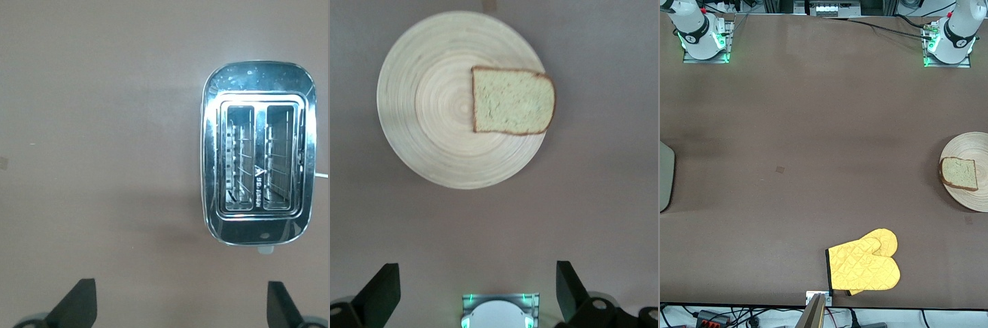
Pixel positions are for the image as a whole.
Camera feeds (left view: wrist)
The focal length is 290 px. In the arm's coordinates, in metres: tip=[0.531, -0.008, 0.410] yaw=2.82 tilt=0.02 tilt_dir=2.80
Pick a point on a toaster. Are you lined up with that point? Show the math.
Toaster: at (258, 161)
Going straight down, the gripper lands at: (192, 187)
Offset right in the image ≈ 0.091 m
Offset up in the image ≈ 0.059 m
Image right, in the arm's axes = (cos(yaw), sin(yaw)) = (cos(2.82), sin(2.82)) = (-0.949, 0.316)
Image up, in the arm's axes = (-sin(yaw), cos(yaw)) = (-0.316, -0.949)
Move = offset right × image right + offset up × image up = 0.091 × (-0.949, 0.316) + 0.059 × (-0.316, -0.949) = (-0.105, -0.027) m
New position = tip + move = (0.531, -0.008) + (-0.105, -0.027) = (0.426, -0.035) m
Distance to move = √((-0.105)² + (-0.027)²) = 0.108 m
Lined up (within 0.02 m)? 0.108 ≥ 0.02, so no
